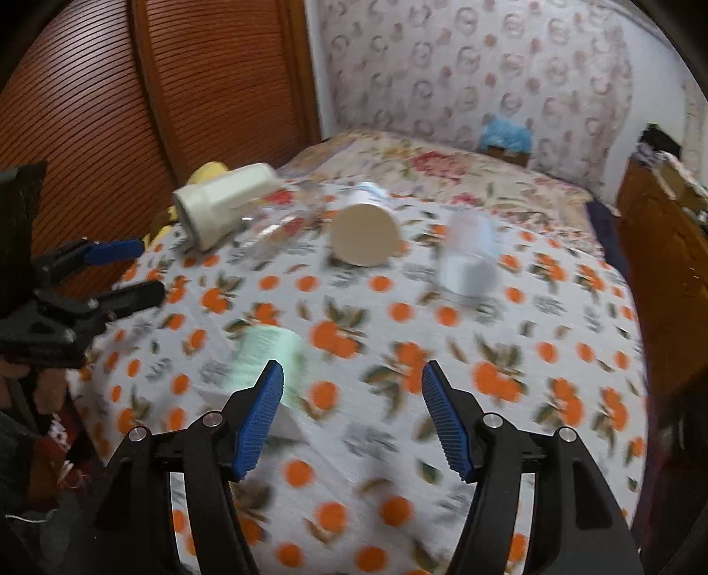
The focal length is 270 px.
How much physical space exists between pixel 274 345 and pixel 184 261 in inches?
9.60

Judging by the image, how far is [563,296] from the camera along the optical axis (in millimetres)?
230

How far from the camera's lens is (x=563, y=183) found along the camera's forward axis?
977mm

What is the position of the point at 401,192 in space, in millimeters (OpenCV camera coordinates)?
(173, -375, 902)

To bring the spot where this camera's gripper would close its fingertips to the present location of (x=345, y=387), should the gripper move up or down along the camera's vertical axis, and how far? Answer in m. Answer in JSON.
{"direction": "down", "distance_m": 0.030}

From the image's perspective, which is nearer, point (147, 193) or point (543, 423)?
point (543, 423)

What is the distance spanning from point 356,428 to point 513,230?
30.3 centimetres

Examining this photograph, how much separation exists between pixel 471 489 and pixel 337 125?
2505 millimetres

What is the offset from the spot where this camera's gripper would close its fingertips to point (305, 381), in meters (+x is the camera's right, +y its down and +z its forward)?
(-0.037, 0.027, 0.072)

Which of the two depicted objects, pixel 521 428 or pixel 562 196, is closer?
pixel 521 428

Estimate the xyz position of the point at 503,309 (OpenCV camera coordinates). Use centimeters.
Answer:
(14.2, 1.0, 22.8)

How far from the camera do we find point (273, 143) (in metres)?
1.066

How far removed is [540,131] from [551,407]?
6.706ft

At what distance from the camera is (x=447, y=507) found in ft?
0.428

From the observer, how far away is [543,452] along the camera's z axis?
0.061 metres

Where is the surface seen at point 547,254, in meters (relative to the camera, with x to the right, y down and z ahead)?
(0.241, -0.054, 0.271)

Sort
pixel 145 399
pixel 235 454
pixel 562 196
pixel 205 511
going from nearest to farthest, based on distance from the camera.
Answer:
pixel 205 511, pixel 235 454, pixel 145 399, pixel 562 196

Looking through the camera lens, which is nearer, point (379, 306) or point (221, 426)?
point (221, 426)

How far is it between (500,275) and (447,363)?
0.123 m

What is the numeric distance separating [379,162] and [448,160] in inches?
13.09

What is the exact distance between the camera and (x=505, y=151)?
139.9 centimetres

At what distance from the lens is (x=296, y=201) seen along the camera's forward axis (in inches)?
11.33

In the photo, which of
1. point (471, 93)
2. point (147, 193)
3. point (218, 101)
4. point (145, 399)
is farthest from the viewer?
point (471, 93)

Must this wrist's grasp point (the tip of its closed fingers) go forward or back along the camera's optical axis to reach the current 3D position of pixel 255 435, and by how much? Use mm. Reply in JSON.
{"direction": "back", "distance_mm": 48}

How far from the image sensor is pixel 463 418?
78mm

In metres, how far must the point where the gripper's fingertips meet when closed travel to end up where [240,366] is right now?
0.077

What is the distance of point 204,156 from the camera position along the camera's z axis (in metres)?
0.784
